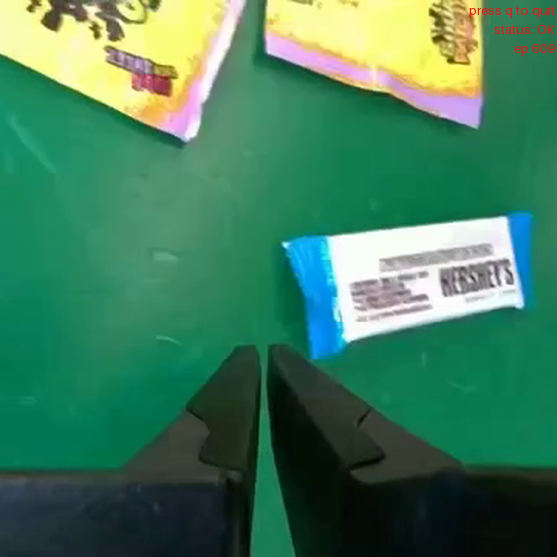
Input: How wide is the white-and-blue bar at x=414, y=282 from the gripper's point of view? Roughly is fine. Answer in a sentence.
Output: That'd be about 3 centimeters.
